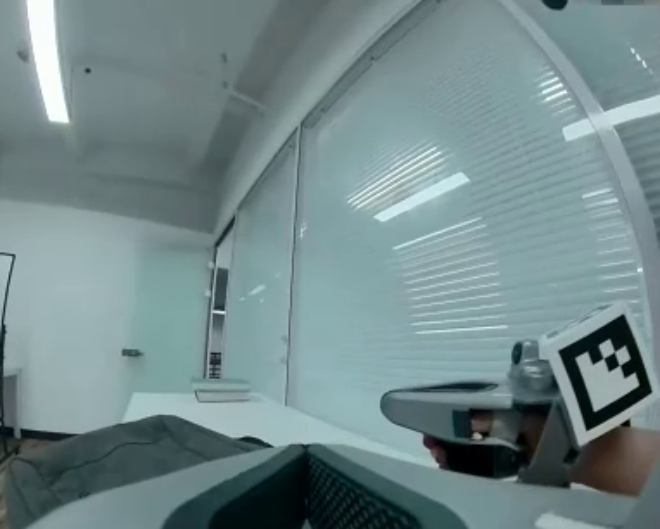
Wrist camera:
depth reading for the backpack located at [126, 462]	0.22 metres
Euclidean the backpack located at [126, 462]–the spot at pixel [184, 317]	2.70 metres
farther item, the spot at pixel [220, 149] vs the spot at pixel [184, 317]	The spot at pixel [220, 149]
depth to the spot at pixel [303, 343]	0.98 metres
